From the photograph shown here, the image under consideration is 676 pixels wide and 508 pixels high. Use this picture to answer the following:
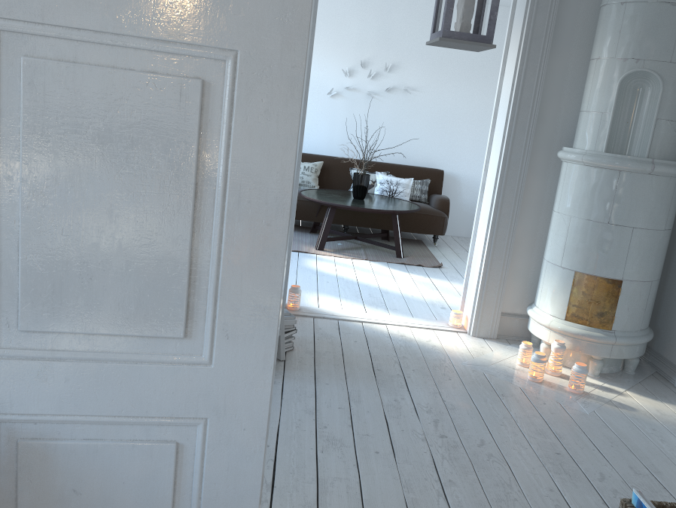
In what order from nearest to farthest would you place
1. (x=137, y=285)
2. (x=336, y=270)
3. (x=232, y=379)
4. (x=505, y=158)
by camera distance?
(x=137, y=285), (x=232, y=379), (x=505, y=158), (x=336, y=270)

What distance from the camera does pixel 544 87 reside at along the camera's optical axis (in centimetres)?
431

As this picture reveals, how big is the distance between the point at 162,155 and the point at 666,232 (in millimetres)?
3570

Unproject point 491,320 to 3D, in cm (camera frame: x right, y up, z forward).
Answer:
(106, -46, 458)

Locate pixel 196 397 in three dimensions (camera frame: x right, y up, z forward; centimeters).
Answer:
(-29, -29, 133)

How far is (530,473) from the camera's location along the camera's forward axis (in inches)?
112

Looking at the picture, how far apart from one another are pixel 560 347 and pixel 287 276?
1765 millimetres

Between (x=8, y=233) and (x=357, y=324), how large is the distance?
3.47 meters

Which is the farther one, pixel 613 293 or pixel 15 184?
pixel 613 293

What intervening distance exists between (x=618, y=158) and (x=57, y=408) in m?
3.42

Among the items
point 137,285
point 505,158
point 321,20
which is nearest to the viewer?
point 137,285

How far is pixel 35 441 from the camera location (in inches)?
50.9

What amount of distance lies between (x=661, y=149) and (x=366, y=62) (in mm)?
4797

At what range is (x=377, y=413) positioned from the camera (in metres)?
3.23

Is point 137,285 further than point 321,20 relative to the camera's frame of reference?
No

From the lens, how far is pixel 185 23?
1.17 meters

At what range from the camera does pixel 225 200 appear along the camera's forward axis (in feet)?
4.13

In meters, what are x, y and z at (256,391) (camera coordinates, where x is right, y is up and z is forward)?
(-0.17, -0.28, 1.36)

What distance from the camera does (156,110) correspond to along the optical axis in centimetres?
119

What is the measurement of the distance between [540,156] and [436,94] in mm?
4003

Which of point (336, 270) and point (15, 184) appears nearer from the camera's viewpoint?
point (15, 184)

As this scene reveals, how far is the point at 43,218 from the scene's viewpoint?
47.2 inches

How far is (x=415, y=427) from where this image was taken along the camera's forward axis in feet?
10.3
